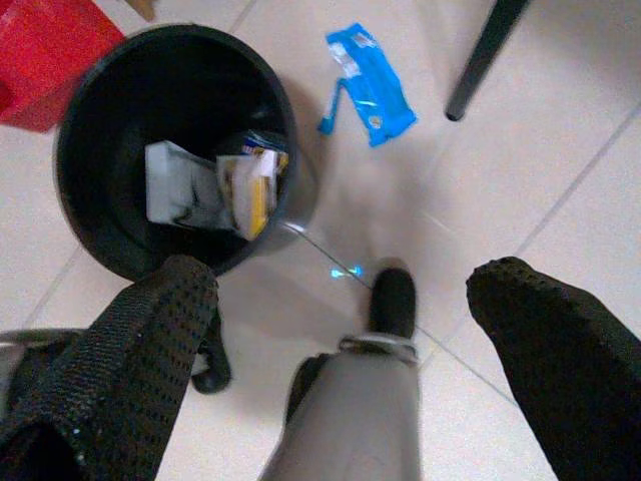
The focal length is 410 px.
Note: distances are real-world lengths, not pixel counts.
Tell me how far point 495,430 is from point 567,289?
1.946 feet

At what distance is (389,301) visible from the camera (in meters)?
0.568

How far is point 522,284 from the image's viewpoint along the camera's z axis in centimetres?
8.5

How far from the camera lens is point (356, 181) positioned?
1.985 ft

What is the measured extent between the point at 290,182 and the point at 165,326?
305mm

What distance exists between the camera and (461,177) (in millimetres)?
577

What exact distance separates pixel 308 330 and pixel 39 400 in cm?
57.6

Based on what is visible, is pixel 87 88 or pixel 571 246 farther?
pixel 571 246

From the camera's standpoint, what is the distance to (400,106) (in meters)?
0.572

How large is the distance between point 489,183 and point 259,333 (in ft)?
1.338

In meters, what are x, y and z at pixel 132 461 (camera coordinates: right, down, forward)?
(-0.030, 0.036, 0.066)

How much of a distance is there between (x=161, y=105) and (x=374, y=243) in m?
0.341

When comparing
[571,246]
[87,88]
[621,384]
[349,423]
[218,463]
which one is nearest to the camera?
[621,384]

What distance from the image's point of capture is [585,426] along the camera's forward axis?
6.6 centimetres

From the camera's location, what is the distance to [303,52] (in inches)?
24.20

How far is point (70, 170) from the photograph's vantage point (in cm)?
42.2

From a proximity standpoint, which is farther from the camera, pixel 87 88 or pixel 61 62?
pixel 61 62

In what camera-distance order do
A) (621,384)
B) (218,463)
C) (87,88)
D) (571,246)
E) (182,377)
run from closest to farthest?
(621,384), (182,377), (87,88), (571,246), (218,463)

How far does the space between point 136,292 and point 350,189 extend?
0.542 meters

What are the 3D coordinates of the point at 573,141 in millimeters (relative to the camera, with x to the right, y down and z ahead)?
(352, -134, 551)

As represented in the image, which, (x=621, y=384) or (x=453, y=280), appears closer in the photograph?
(x=621, y=384)

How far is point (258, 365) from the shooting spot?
0.632 meters

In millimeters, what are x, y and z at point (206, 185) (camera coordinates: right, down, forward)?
(-159, -75, 573)
